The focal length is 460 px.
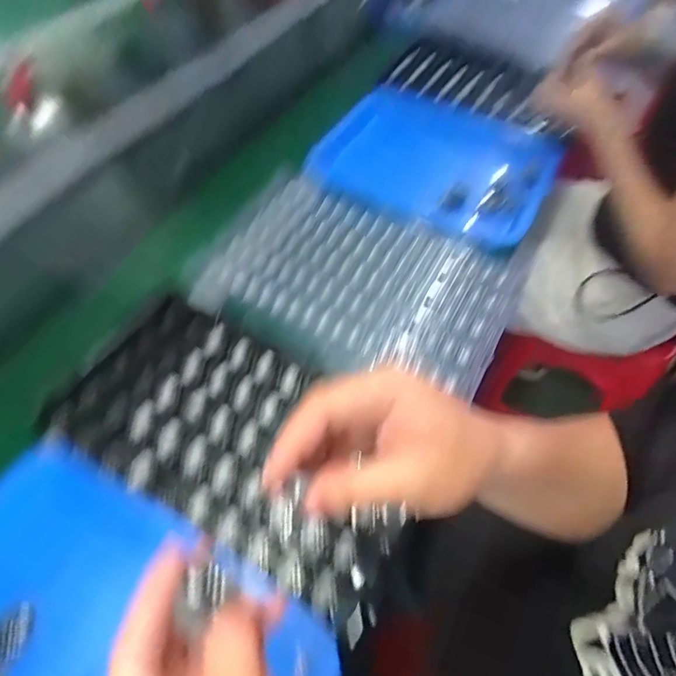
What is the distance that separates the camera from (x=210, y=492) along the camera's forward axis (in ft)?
1.377

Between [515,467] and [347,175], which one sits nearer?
[515,467]

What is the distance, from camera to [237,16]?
1.416m

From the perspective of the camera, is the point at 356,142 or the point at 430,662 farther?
the point at 356,142

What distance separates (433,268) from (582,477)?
0.991 feet

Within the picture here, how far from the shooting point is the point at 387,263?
0.594m

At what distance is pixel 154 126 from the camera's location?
1.611 m

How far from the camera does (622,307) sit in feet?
2.461

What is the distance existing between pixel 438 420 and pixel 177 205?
1.841 m

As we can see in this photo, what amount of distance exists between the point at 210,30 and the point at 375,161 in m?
0.748

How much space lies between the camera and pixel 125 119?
5.172 feet

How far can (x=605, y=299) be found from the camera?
2.492 feet

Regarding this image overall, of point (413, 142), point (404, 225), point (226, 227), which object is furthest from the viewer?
point (226, 227)

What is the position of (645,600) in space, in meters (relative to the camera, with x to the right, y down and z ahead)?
(0.175, 0.150, 0.261)

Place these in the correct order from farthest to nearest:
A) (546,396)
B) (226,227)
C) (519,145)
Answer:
(226,227), (546,396), (519,145)

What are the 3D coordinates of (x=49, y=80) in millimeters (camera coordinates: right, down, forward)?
(-908, -811, 1443)

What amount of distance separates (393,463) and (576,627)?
0.168 metres

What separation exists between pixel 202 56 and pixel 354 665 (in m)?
1.669

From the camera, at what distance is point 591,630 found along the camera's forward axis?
0.271 metres

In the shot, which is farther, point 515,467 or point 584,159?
point 584,159

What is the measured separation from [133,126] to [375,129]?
39.10 inches

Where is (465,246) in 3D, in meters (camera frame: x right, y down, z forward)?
(0.172, -0.123, 0.618)

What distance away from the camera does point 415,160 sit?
109.4 cm
